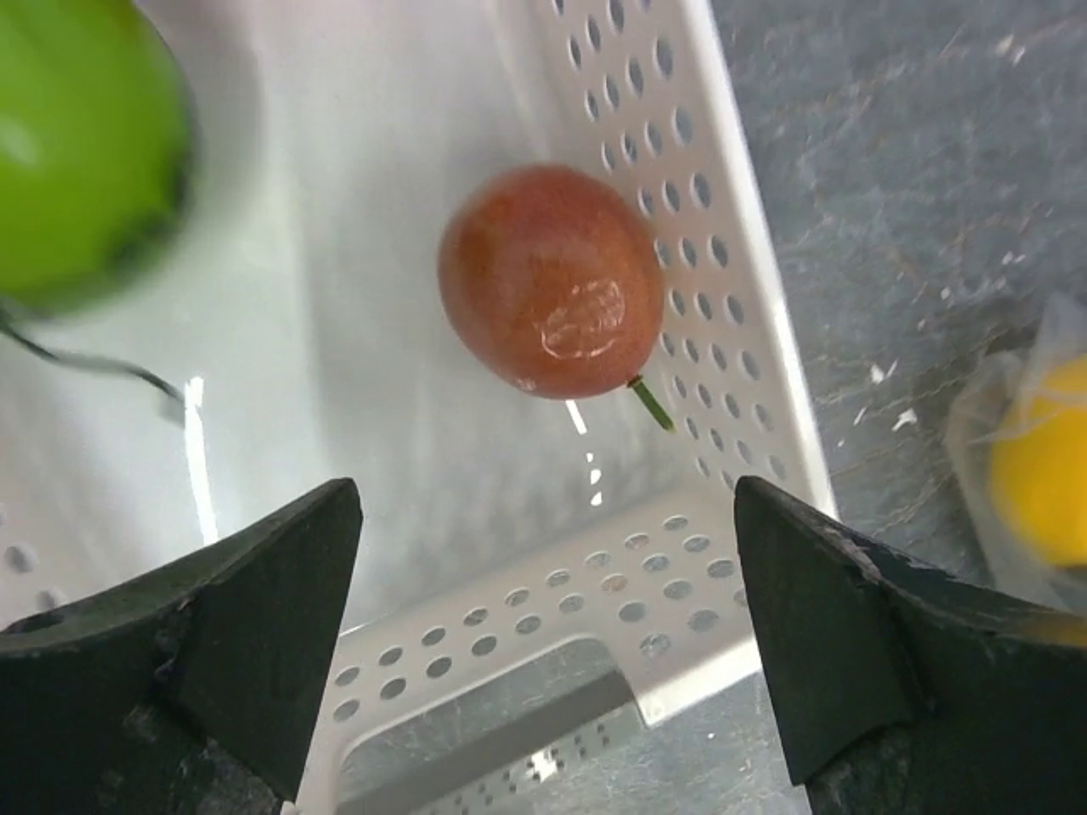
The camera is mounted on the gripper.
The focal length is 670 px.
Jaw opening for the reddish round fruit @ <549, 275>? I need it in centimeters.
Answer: 5.7 cm.
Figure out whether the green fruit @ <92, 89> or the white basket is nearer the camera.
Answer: The green fruit.
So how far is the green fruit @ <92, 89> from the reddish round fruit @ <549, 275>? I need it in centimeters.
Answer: 10.9 cm.
